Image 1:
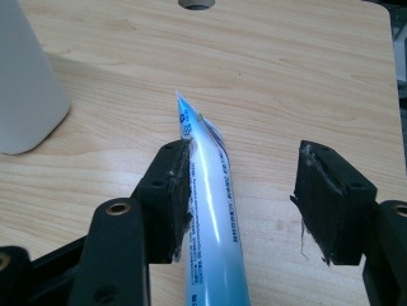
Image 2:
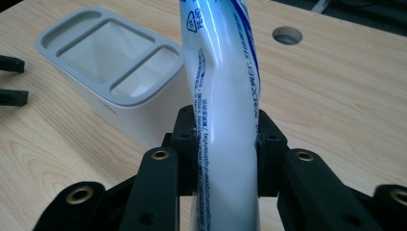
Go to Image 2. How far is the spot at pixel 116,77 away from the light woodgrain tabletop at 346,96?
28.3 cm

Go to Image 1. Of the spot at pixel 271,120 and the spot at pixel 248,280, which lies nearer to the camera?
the spot at pixel 248,280

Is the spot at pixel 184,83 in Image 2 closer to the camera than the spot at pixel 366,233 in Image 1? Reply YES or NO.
NO

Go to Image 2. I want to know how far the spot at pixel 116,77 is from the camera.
16.5 cm

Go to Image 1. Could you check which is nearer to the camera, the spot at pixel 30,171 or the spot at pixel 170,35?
the spot at pixel 30,171

